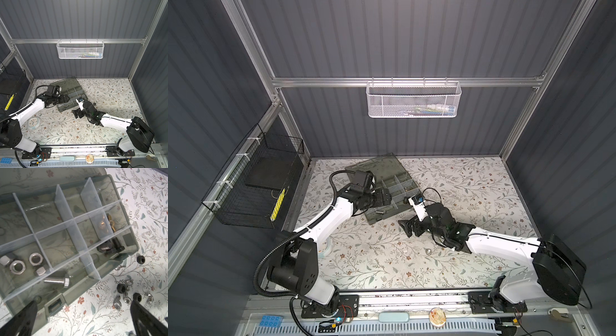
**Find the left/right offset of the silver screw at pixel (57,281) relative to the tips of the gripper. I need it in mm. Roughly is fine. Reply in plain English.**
The off-center distance of the silver screw at pixel (57,281) from the gripper centerline is 52 mm left.

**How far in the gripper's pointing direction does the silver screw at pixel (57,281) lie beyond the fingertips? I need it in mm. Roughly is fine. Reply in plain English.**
Only counting the approach direction, the silver screw at pixel (57,281) is forward of the fingertip plane by 83 mm.

